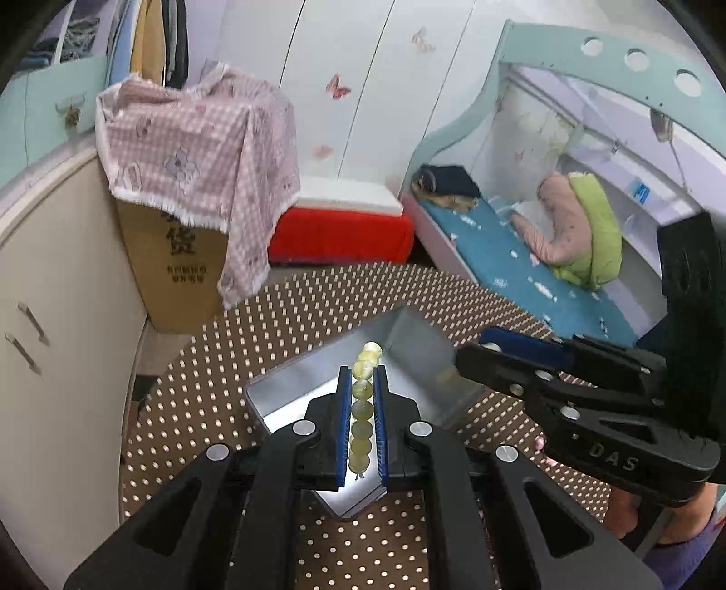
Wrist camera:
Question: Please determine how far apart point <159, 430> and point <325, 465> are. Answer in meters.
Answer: 0.180 meters

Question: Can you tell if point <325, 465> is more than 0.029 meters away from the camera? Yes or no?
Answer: yes

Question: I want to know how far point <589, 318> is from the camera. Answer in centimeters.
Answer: 103.1 centimeters

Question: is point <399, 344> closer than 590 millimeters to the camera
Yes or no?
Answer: yes

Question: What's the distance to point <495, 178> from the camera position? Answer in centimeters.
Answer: 158.6 centimeters

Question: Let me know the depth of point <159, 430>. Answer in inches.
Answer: 6.2 inches

